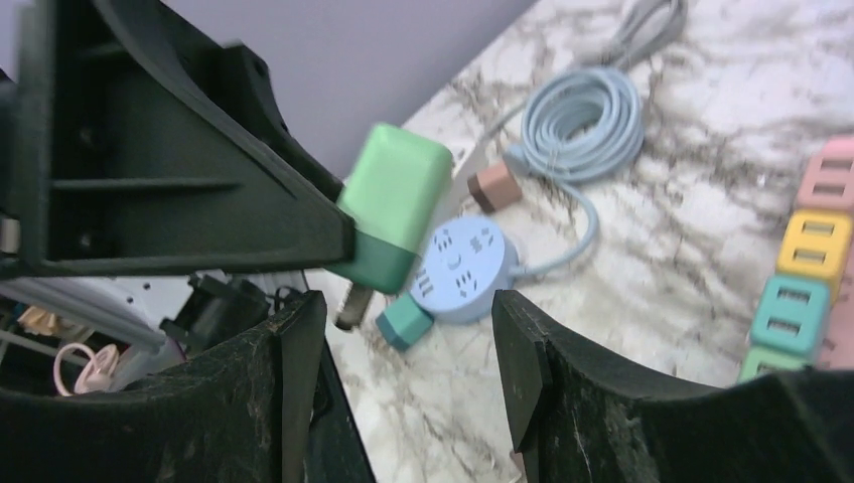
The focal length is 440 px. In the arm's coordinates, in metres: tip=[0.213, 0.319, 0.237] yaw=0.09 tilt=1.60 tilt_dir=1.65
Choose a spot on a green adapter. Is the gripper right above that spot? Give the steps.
Green adapter: pixel (393, 206)
Going straight down, the gripper lands at: (410, 298)
Error right in the image ≈ 0.018 m, ignoring height (the point only appears left of the landing spot because of the viewpoint)
Error up in the image ≈ 0.003 m
Image right, in the arm's axes = (cos(yaw), sin(yaw)) = (cos(0.09), sin(0.09)) = (0.996, 0.090)
Image up, in the arm's axes = (-sin(yaw), cos(yaw)) = (-0.090, 0.996)
Move = error right * image right + error up * image up = 0.018 * (0.996, 0.090) + 0.003 * (-0.090, 0.996) = (0.018, 0.005) m
Target = tip + move = (0.213, 0.319) + (0.018, 0.005) = (0.231, 0.324) m
Distance to move = sqrt(0.018^2 + 0.005^2) = 0.019 m
Lined up (within 0.02 m)? 0.019 < 0.02, so yes
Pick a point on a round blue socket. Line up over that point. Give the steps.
Round blue socket: pixel (464, 266)
Going straight down, the gripper lands at: (410, 298)
Error right in the image ≈ -0.069 m, ignoring height (the point only appears right of the landing spot because of the viewpoint)
Error up in the image ≈ 0.175 m
Image right, in the arm's axes = (cos(yaw), sin(yaw)) = (cos(0.09), sin(0.09)) = (0.996, 0.090)
Image up, in the arm's axes = (-sin(yaw), cos(yaw)) = (-0.090, 0.996)
Move = error right * image right + error up * image up = -0.069 * (0.996, 0.090) + 0.175 * (-0.090, 0.996) = (-0.084, 0.168) m
Target = tip + move = (0.213, 0.319) + (-0.084, 0.168) = (0.129, 0.487) m
Distance to move = sqrt((-0.084)^2 + 0.168^2) = 0.188 m
Already lined up (within 0.02 m)? 0.188 >= 0.02, so no
